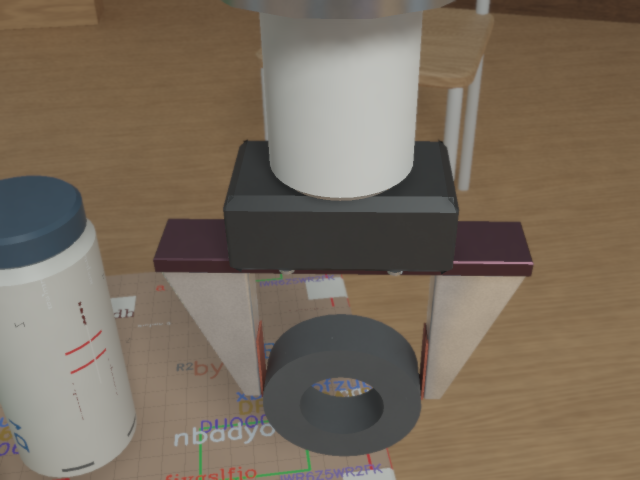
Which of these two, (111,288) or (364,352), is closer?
(364,352)

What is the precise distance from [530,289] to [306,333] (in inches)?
53.97

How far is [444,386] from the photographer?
0.27 m

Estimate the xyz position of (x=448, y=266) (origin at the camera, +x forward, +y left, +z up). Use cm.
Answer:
(22.2, -3.9, -0.8)

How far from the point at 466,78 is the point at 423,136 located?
0.82 meters

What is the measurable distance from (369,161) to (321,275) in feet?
1.02

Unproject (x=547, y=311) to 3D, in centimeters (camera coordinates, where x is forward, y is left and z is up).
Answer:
(150.2, -46.6, -14.7)

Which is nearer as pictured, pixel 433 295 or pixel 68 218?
pixel 433 295

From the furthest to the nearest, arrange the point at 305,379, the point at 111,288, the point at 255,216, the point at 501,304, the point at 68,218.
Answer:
the point at 111,288, the point at 68,218, the point at 305,379, the point at 501,304, the point at 255,216

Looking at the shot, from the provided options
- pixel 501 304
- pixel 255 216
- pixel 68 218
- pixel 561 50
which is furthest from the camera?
pixel 561 50

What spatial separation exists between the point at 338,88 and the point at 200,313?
0.10 metres

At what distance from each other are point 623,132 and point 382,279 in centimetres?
104.8

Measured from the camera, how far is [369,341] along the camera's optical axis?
266mm

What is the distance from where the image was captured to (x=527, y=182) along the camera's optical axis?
6.382 ft

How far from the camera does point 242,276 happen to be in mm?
245

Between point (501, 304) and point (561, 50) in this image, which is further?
point (561, 50)

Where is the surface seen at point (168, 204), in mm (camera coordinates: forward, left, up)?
(1880, 389, 91)

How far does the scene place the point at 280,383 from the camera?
0.27m

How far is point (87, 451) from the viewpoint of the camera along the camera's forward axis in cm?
35.8

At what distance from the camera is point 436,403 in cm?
129.6

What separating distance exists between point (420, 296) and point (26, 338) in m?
1.28

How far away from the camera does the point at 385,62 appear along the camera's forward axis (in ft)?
0.61

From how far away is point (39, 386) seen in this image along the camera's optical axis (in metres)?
0.33
